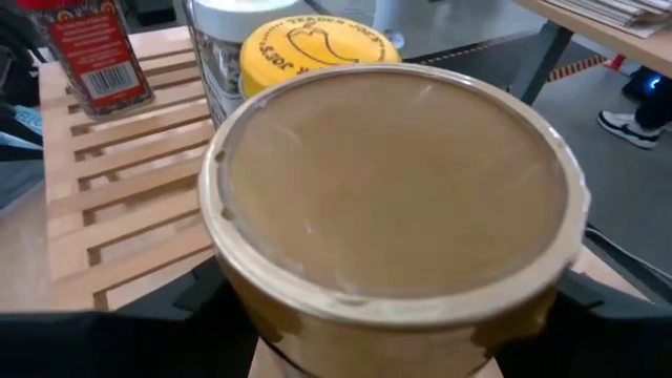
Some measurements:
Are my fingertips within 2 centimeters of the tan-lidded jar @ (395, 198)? no
